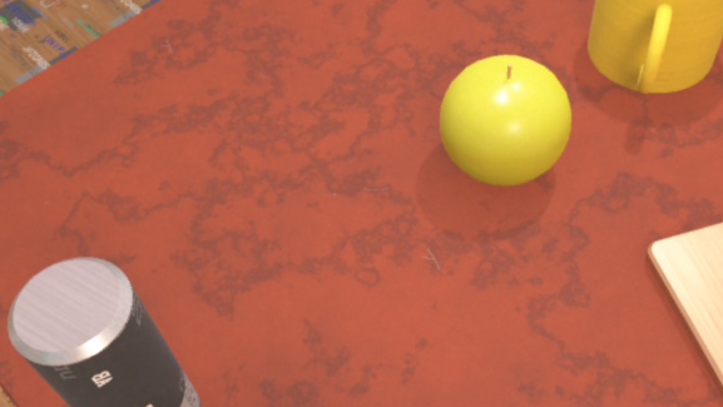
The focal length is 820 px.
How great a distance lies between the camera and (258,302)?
1.640 ft

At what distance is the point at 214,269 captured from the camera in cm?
51.7

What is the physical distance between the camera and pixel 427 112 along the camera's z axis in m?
0.583

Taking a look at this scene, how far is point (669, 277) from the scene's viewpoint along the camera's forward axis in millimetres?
473

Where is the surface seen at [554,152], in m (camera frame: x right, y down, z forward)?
(0.118, -0.031, 0.497)

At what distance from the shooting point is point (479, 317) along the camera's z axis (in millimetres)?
481

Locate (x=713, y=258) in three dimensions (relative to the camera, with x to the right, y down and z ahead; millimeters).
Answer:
(210, 33, 478)

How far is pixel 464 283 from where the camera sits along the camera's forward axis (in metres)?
0.496

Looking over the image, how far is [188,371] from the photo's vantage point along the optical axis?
18.73 inches

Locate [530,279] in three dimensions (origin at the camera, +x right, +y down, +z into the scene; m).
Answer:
(0.103, 0.047, 0.494)

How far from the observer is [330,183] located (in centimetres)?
55.1

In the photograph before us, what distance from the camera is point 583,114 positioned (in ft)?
1.872
